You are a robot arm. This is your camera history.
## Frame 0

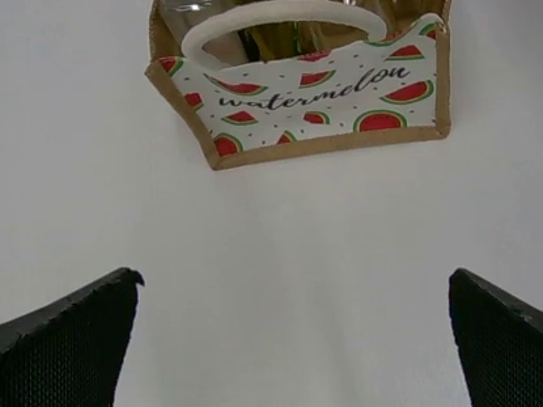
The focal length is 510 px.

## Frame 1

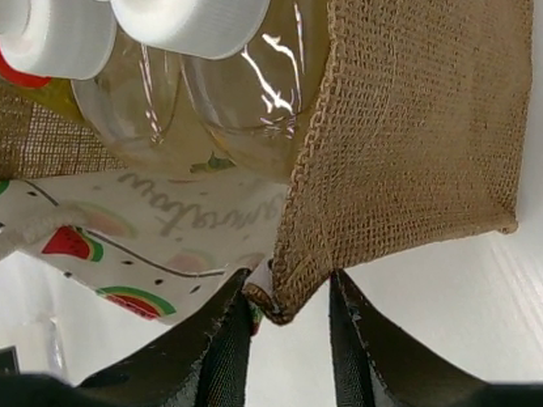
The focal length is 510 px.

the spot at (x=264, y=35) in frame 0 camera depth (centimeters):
36.2
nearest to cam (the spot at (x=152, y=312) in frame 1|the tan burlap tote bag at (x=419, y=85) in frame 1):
tan burlap tote bag at (x=419, y=85) in frame 1
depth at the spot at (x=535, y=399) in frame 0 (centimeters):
9.2
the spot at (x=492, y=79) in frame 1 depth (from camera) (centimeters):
18.7
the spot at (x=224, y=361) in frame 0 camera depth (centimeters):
42.6
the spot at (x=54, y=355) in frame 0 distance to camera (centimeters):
10.1
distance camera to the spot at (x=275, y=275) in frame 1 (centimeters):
12.0
